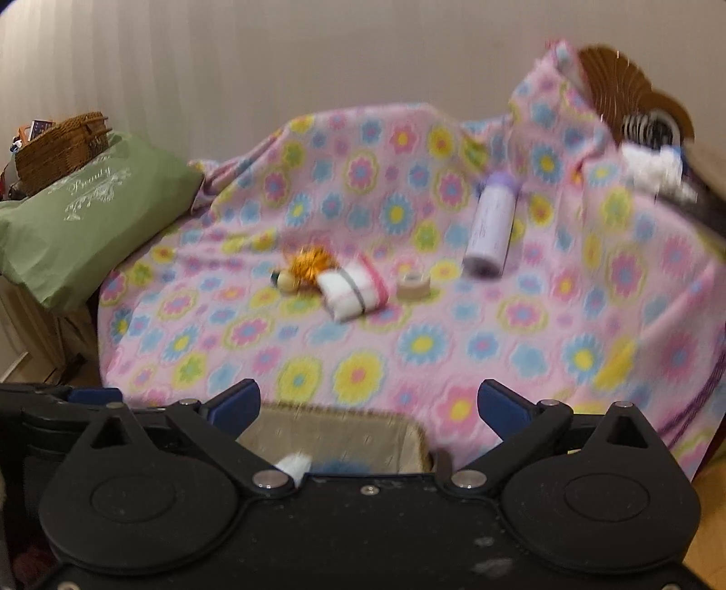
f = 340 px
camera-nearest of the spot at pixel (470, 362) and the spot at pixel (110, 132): the spot at pixel (470, 362)
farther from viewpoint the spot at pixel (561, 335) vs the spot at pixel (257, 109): the spot at pixel (257, 109)
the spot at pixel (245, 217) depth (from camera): 65.3 cm
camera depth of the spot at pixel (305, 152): 59.0 cm
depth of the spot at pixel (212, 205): 66.7 cm
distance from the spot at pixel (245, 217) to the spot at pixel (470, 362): 53.2 cm
